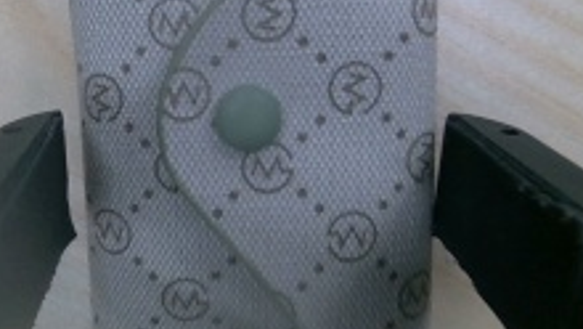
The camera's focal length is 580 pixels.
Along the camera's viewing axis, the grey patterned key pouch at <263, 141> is 9 cm out.
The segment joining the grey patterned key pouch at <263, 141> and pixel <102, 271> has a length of 4 cm.
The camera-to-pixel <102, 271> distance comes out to 11 cm.
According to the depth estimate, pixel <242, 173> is 9 cm from the camera.
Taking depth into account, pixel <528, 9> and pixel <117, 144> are 8 cm apart.
